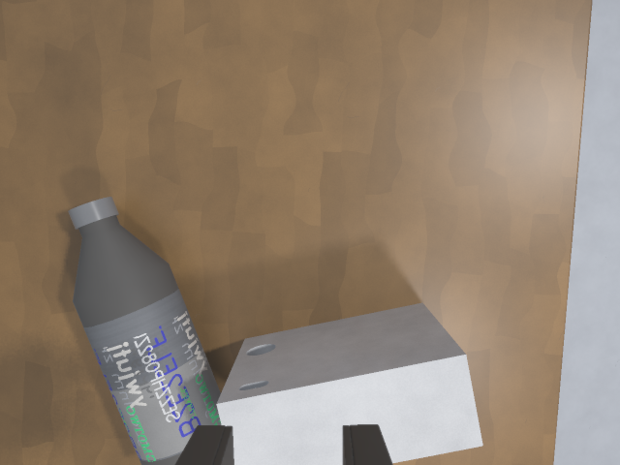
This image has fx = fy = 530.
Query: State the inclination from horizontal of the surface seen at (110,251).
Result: roughly 37°
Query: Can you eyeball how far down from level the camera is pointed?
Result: roughly 84°
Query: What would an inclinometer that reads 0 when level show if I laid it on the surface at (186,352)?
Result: roughly 62°
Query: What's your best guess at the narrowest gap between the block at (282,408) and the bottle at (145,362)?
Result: roughly 1.7 cm
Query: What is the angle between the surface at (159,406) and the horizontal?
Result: roughly 9°
